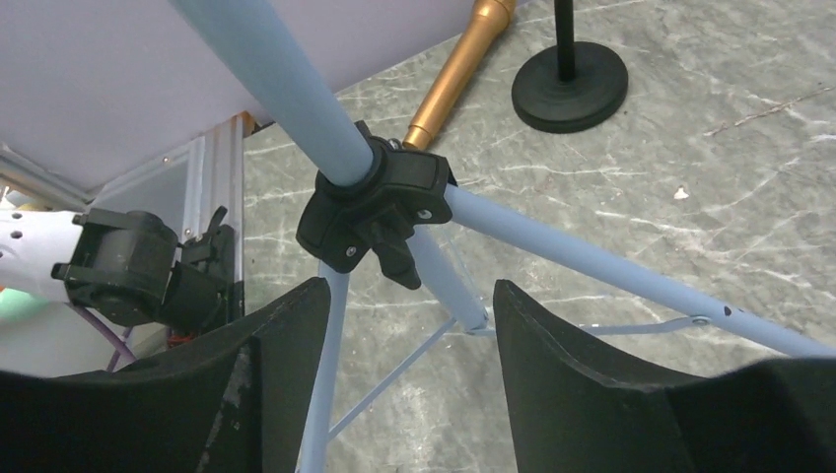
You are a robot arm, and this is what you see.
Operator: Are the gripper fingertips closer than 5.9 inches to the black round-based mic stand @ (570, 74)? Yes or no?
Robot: No
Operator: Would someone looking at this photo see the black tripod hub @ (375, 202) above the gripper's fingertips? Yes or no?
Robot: Yes.
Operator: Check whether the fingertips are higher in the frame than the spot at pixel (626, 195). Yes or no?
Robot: No.
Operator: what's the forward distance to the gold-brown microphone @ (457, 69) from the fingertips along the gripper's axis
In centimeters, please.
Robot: In the gripper's forward direction, the gap from the tips to the gold-brown microphone @ (457, 69) measures 36.7 centimeters.
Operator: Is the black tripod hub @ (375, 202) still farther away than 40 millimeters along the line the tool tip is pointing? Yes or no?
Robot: No
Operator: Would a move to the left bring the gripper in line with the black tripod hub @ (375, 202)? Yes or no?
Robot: Yes
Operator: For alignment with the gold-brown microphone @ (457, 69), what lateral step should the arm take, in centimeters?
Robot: The sideways correction needed to align the end effector with the gold-brown microphone @ (457, 69) is 4.0 centimeters right.
